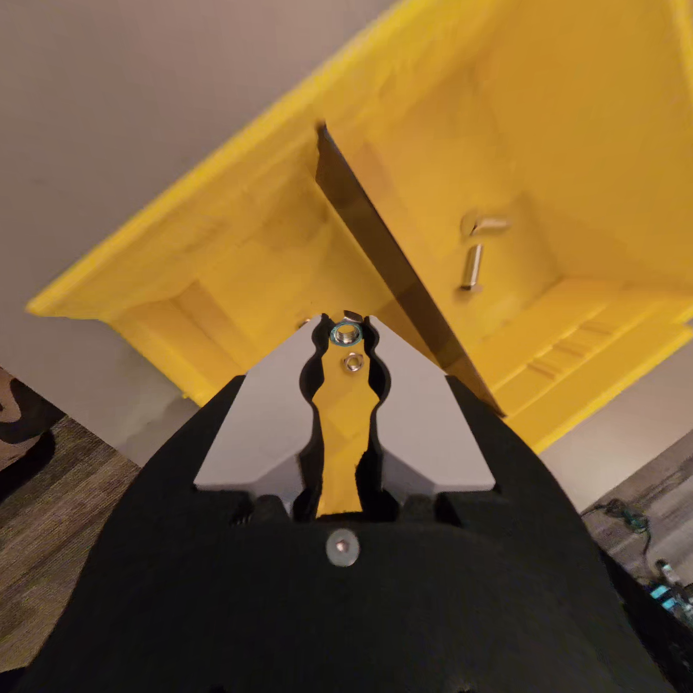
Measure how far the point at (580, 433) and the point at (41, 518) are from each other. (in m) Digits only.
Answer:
1.506
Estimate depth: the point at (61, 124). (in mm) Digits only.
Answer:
174
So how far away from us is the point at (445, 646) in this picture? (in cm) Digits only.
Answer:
4.0
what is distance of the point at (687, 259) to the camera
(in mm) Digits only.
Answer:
168
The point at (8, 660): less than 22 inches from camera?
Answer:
No.
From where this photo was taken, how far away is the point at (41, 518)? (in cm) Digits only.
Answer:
96.9
